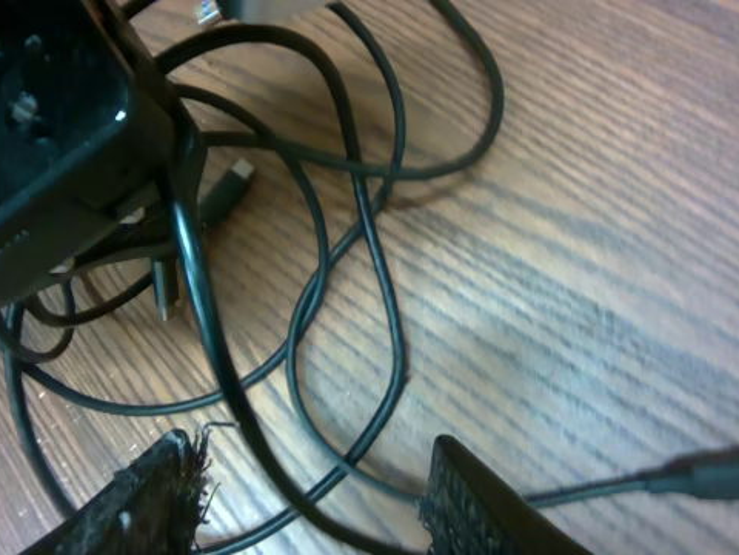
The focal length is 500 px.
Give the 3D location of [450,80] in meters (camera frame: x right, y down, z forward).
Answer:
(0.033, -0.081, 0.209)

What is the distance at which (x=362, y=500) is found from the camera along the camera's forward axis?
0.176 metres

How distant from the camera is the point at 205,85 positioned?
9.11 inches

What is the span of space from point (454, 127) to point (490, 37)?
42 millimetres

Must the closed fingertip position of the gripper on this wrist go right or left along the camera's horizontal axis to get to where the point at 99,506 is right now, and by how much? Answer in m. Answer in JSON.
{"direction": "left", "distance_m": 0.025}

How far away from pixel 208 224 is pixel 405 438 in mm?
118

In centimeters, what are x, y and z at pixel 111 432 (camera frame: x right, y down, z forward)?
(-10.8, 6.5, 19.9)

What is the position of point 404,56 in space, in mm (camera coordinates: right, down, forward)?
(14, -95, 216)

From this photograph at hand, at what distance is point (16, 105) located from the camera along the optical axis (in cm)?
7.3

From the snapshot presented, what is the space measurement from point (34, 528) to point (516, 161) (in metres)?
0.246

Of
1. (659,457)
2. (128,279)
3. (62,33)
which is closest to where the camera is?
(62,33)

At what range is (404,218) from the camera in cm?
19.9

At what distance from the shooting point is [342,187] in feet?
0.676

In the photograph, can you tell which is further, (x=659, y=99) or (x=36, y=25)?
(x=659, y=99)

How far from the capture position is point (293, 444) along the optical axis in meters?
0.185

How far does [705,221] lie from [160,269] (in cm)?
19.2

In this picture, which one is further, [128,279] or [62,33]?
[128,279]

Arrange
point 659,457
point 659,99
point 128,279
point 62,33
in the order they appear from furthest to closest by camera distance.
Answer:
point 128,279 > point 659,99 > point 659,457 > point 62,33

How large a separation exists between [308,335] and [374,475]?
56 millimetres

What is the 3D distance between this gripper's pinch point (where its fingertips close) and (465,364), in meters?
0.097

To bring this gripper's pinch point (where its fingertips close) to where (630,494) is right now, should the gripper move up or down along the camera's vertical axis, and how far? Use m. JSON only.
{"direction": "down", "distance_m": 0.033}

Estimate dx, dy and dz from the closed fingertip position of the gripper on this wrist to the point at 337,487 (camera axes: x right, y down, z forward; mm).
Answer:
(-2, 41, 84)

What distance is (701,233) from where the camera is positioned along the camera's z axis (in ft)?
0.587

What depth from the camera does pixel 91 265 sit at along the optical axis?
0.437ft

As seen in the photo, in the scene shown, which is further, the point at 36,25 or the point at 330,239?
the point at 330,239

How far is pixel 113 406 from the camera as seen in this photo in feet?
0.657

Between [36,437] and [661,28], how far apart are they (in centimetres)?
30.4
